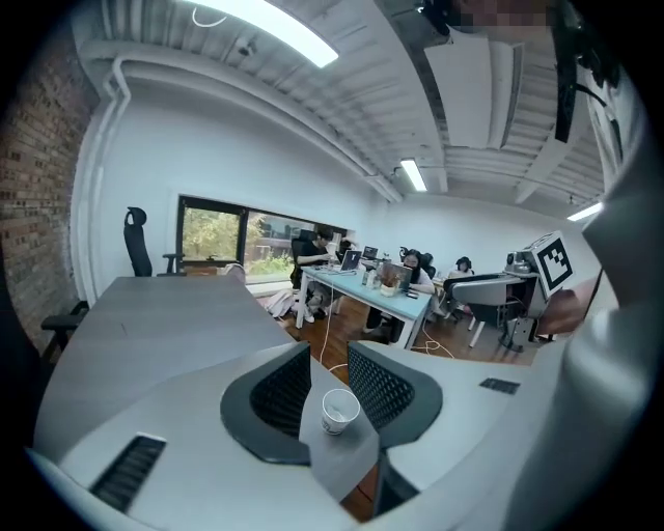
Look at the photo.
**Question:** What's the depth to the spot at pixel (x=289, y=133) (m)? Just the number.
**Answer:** 1.922

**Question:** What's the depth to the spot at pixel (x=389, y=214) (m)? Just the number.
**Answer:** 4.221

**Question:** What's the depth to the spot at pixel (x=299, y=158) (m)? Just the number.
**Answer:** 2.200

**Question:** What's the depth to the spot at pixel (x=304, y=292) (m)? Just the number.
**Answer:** 1.649

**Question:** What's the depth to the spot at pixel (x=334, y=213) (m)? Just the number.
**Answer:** 3.195

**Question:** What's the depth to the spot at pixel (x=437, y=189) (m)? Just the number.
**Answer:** 3.325

